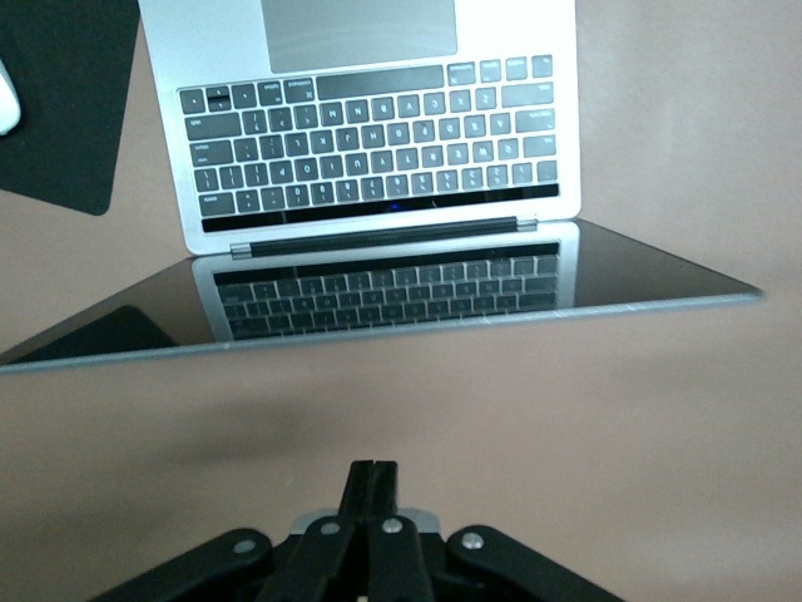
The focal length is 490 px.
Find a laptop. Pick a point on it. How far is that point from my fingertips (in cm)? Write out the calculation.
Where the fingertips would meet: at (374, 490), depth ≈ 16.4 cm
Laptop: at (355, 124), depth ≈ 35.4 cm
Forward = object depth - fingertip depth = 35.4 - 16.4 = 19.0 cm
Right of the fingertips ≈ -2.6 cm
Down from the fingertips ≈ -19.5 cm
Distance = √(forward² + right² + down²) = √(19.0² + (-2.6)² + (-19.5)²) = 27.3 cm
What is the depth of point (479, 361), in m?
0.397
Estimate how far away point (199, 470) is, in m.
0.413
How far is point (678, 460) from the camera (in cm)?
41.8
